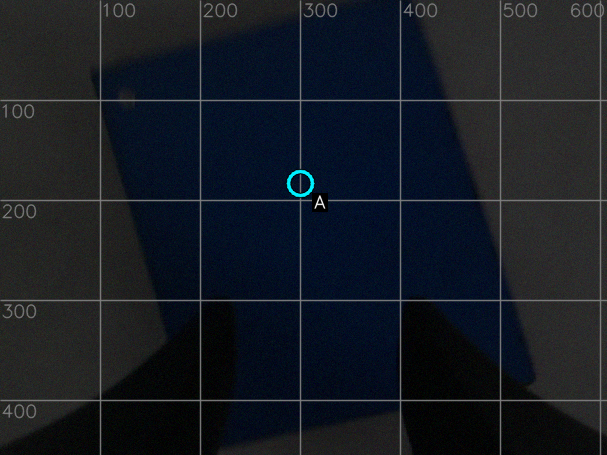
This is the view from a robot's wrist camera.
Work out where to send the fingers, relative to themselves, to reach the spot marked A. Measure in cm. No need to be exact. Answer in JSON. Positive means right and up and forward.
{"right_cm": -1, "up_cm": 1, "forward_cm": 9}
